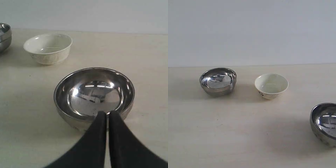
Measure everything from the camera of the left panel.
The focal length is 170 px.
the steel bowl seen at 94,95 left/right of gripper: left
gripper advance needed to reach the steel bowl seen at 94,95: 212 mm
